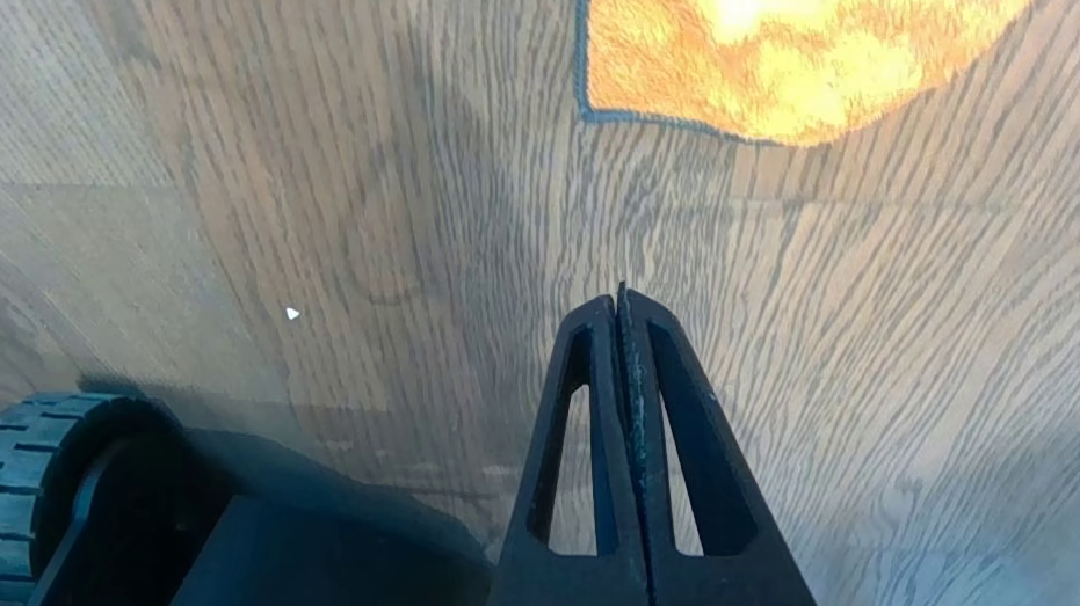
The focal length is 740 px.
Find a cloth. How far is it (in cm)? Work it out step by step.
Position in the image: (799, 34)
Endpoints: (588, 37), (998, 37)
Size in the image = 998 - 588 = 410 px
True size ≈ 14.0 cm
Depth = focal length × true size / size in the image = 740 × 14.0 / 410 = 25.3 cm
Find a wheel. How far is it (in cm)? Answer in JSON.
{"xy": [4, 497], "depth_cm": 38.7}
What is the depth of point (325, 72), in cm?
29.4
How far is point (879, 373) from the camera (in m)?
0.400
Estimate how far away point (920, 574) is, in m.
0.561
